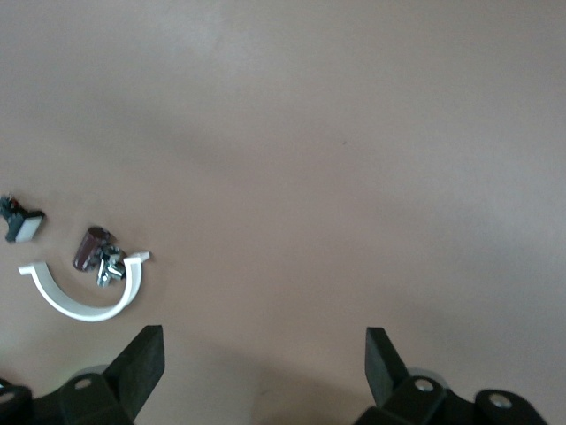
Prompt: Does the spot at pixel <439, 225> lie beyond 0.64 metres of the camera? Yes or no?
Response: no

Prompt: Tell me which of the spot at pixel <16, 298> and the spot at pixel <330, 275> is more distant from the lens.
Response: the spot at pixel <16, 298>

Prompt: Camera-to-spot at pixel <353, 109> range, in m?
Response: 0.401 metres

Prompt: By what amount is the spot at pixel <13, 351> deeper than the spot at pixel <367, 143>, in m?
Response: 0.151 metres

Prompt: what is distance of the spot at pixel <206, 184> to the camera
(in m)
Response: 0.447 metres

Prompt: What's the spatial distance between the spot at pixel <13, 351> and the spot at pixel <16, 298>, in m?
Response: 0.099 metres

